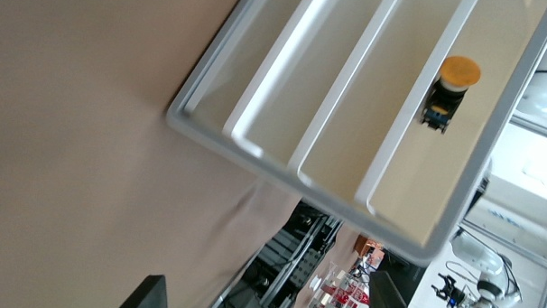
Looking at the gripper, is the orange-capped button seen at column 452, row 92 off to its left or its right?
Right.
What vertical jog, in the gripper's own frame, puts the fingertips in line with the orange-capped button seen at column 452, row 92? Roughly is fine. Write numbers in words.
Ten centimetres up.
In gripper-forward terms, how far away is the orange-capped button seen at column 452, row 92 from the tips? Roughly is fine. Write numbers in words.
Nineteen centimetres.
